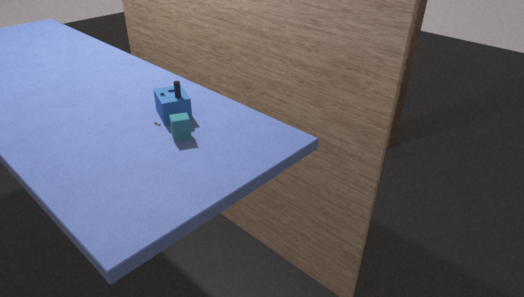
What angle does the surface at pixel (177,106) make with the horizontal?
90°.
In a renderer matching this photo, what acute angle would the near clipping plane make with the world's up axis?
33°.
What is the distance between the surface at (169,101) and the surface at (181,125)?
9 centimetres.
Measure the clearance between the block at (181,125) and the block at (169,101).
5 centimetres.
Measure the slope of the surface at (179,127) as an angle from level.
90°.
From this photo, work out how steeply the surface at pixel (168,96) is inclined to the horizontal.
1°.
